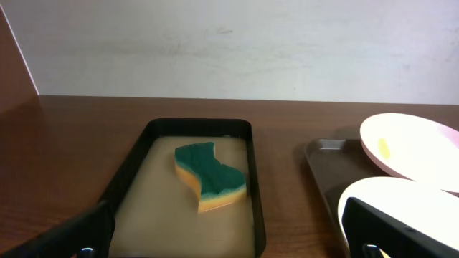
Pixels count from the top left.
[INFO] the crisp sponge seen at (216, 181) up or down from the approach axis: down
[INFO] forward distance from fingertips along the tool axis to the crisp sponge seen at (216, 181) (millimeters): 178
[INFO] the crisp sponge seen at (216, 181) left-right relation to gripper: left
